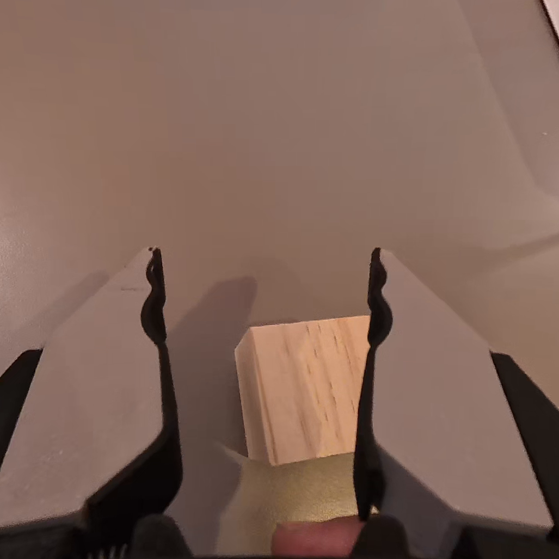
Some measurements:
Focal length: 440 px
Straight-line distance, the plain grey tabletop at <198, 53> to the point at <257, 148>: 72 mm.
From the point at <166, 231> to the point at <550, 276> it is 228 mm.
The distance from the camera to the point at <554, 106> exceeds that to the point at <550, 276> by 50 mm.
